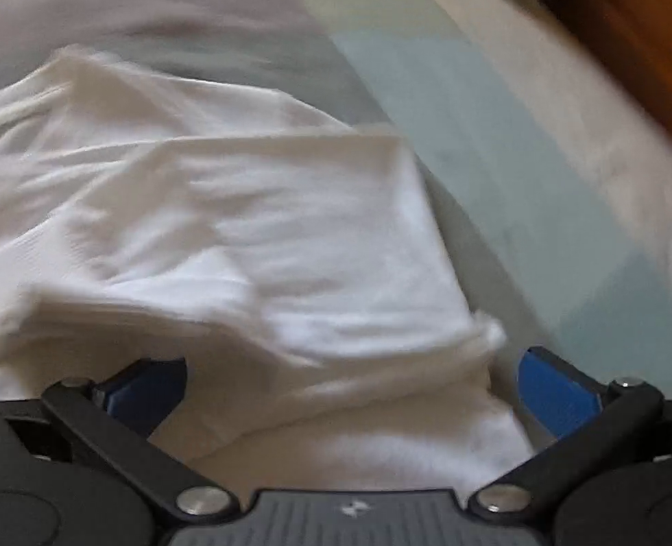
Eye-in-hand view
Give me the depth of the spot at <14, 371>.
127 mm.

distance camera the spot at <212, 51>
It's roughly 259 mm from the lens.

Compute the depth difference, the spot at <449, 184> minus the spot at <85, 160>.
That's about 105 mm.

Give the depth of the spot at <487, 367> relative to the camera.
208 mm.

